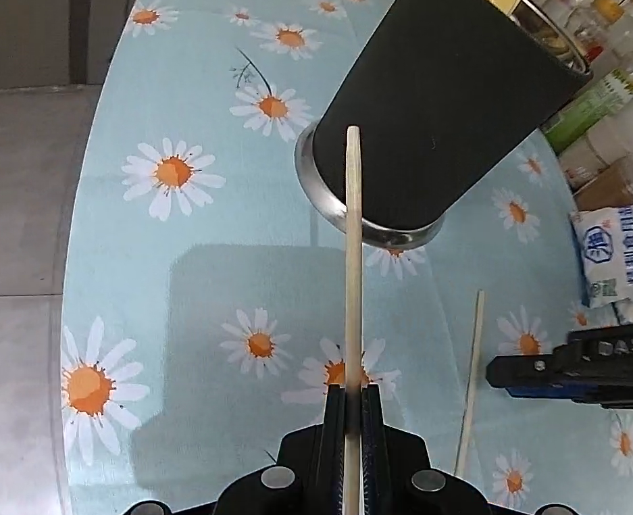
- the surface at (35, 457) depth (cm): 77
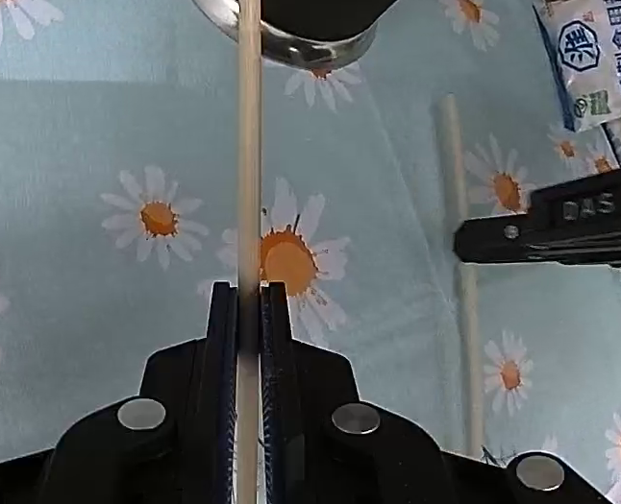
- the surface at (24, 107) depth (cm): 19
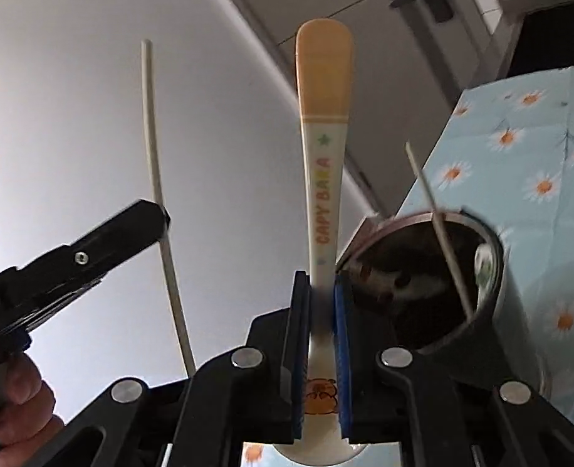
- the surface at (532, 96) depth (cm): 49
